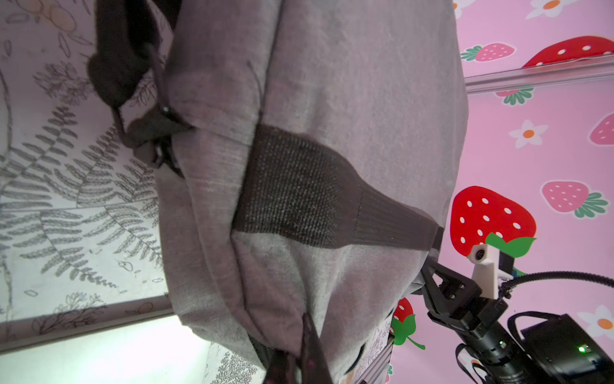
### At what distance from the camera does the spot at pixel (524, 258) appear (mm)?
502 mm

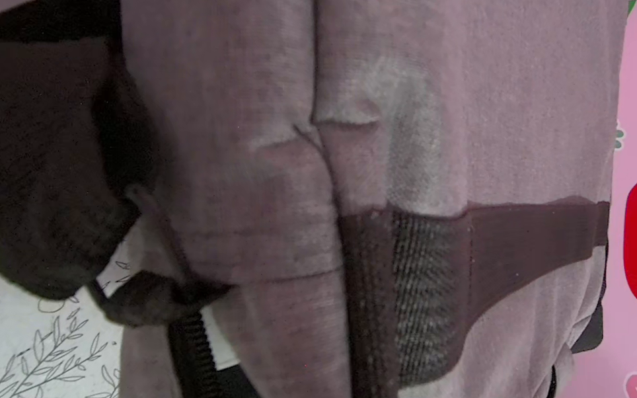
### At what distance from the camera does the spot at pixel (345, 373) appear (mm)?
77 mm

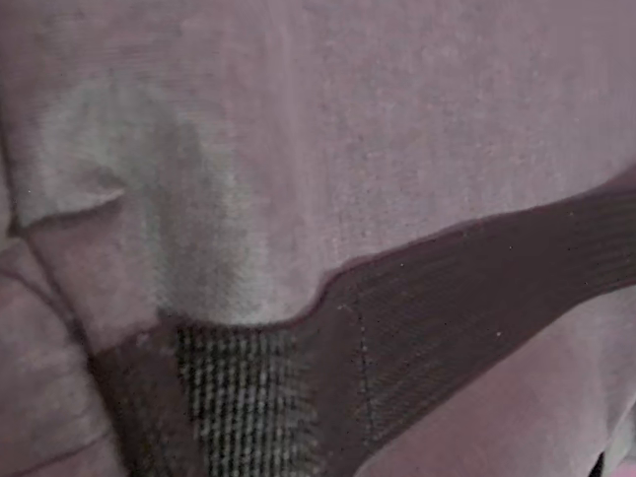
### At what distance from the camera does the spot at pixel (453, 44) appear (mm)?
132 mm

